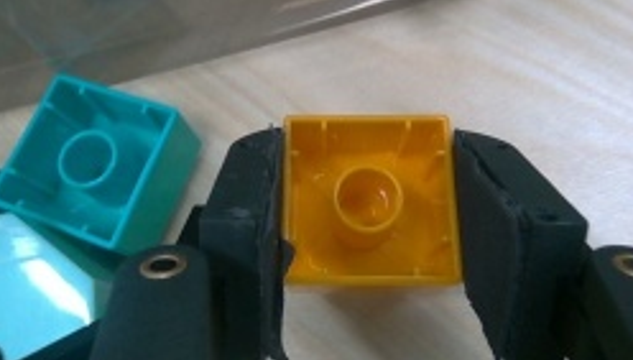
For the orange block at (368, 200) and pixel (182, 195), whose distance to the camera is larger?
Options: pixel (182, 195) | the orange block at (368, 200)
pixel (182, 195)
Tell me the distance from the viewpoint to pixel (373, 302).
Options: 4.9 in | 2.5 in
4.9 in
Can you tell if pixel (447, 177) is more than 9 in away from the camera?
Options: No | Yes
No
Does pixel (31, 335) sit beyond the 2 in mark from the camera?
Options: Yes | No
Yes
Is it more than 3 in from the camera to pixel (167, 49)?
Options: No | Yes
Yes
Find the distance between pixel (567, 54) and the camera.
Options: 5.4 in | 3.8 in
5.4 in
